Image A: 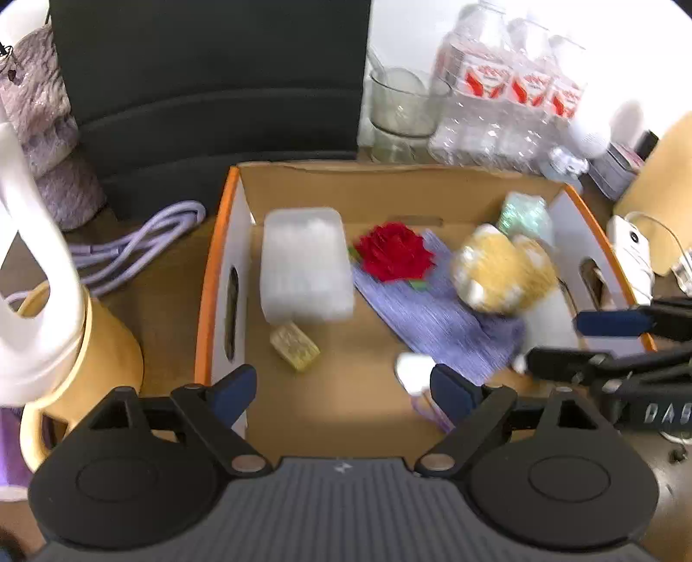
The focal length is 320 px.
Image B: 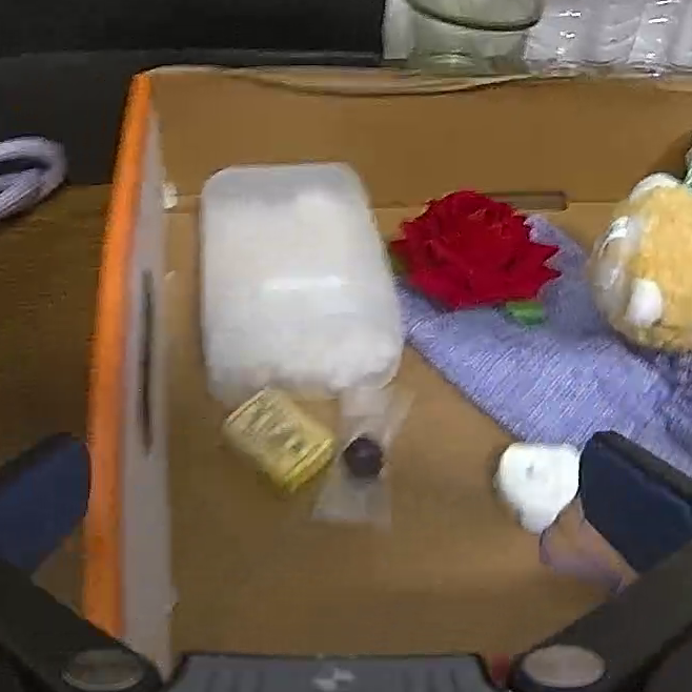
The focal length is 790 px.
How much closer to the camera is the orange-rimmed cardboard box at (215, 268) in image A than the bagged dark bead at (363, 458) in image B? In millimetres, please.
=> 66
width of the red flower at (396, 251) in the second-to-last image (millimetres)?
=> 53
